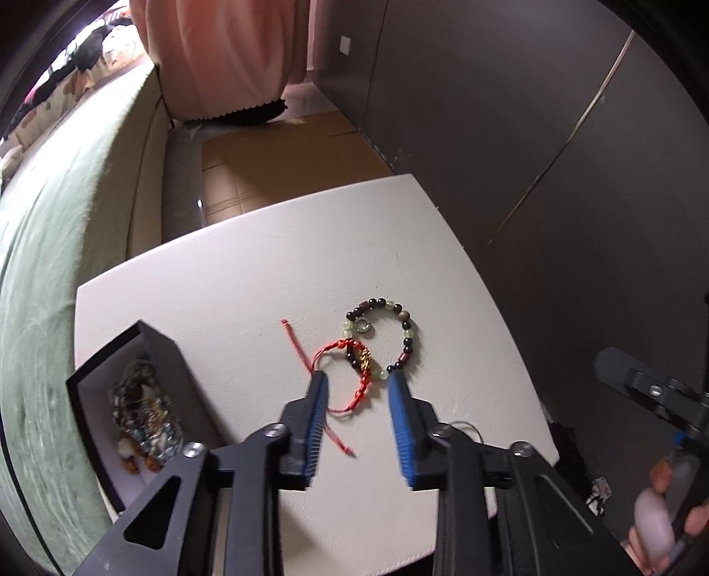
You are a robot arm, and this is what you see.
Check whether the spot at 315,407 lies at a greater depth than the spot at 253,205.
No
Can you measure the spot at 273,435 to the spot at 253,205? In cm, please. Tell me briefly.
approx 88.0 cm
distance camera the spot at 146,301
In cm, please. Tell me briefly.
Close to 21.1 cm.
